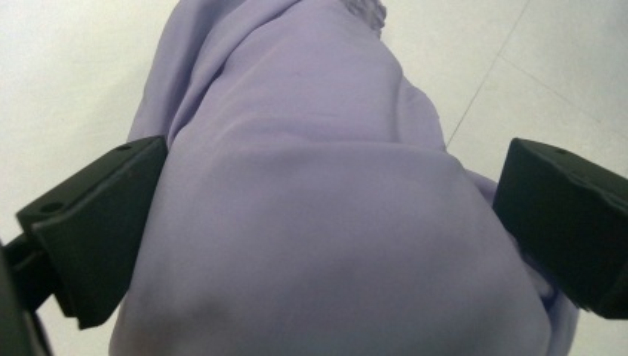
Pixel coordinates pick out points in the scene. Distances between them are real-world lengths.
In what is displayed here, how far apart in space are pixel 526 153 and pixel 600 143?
5.68 inches

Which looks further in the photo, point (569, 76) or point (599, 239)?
point (569, 76)

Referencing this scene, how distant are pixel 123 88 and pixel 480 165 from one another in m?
0.177

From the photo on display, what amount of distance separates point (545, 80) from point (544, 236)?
15.2cm

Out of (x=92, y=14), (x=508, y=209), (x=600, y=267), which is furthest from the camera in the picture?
(x=92, y=14)

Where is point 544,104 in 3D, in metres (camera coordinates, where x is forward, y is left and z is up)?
(0.180, -0.130, 0.041)

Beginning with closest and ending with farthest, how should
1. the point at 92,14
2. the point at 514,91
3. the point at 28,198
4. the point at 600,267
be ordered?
the point at 600,267
the point at 28,198
the point at 92,14
the point at 514,91

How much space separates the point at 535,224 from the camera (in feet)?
0.261

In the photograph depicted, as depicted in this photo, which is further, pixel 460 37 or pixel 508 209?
pixel 460 37

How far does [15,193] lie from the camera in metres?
0.129

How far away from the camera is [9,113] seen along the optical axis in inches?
5.43

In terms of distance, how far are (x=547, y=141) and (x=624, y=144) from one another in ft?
0.161

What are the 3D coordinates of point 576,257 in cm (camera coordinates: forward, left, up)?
(6.9, -5.7, -1.7)

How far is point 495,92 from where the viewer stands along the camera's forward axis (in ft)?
0.583

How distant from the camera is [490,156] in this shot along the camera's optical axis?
166 millimetres

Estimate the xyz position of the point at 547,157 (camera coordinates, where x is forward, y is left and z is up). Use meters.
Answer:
(0.077, -0.056, 0.005)

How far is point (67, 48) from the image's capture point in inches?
5.92

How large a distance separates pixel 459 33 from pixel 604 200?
153mm

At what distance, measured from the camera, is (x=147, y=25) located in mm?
160

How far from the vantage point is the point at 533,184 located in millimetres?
80

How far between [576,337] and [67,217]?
190 mm

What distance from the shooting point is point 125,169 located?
7.1cm
